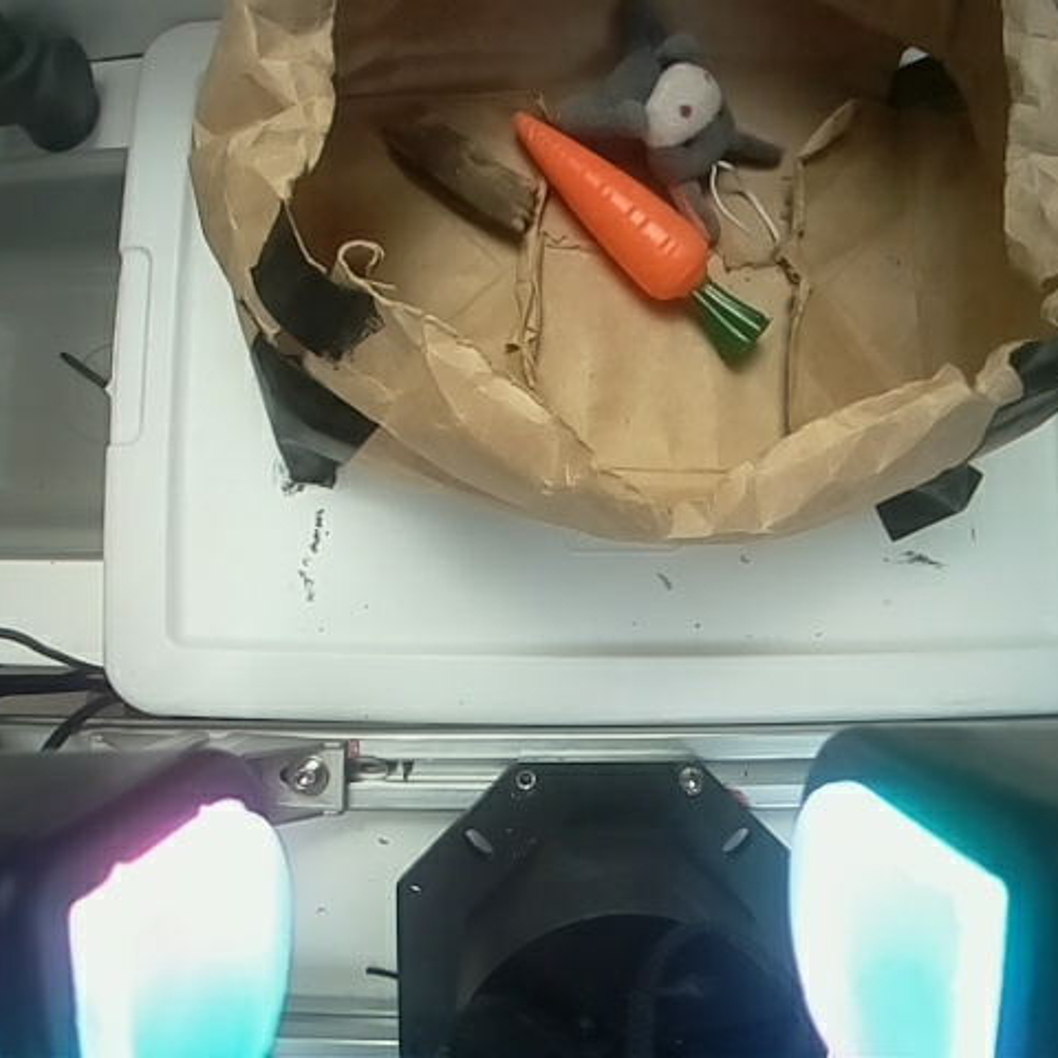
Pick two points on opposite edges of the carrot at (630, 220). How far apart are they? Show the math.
True span ≈ 12.7 cm
Opposite edges: (522, 112), (753, 343)
Span in the image = √((753 − 522)² + (343 − 112)²) = 327 px
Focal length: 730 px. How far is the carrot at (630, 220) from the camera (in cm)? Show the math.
Depth = focal length × true span ÷ span in the image = 730 × 12.7 ÷ 327 = 28.4 cm
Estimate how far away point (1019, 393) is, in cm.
16.2
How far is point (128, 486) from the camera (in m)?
0.287
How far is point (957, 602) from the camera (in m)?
0.277
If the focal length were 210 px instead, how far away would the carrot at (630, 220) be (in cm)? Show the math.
Depth = focal length × true span ÷ span in the image = 210 × 12.7 ÷ 327 = 8.2 cm
